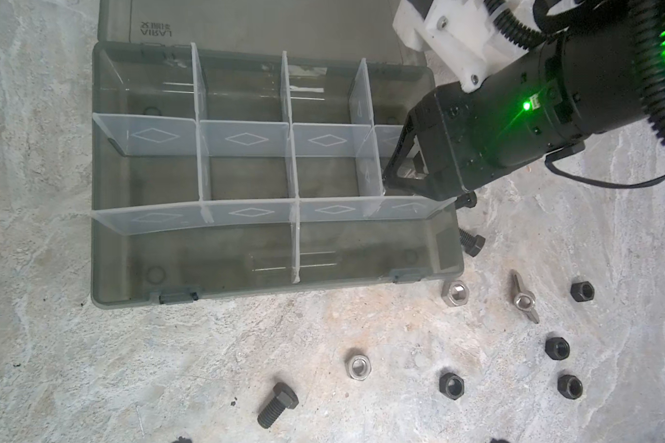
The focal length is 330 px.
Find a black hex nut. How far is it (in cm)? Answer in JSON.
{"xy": [583, 291], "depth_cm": 38.2}
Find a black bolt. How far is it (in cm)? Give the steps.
Pixel: (283, 402)
Endpoints: (258, 422), (291, 389)
Size in the image = sqrt((291 - 258)**2 + (422 - 389)**2) = 47 px
Actual size ~ 3.7 cm
Depth = focal length * actual size / size in the image = 330 * 3.7 / 47 = 26.0 cm
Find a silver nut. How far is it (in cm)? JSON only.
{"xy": [454, 295], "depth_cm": 34.2}
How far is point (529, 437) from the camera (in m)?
0.336
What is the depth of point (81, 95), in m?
0.294
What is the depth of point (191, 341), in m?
0.280
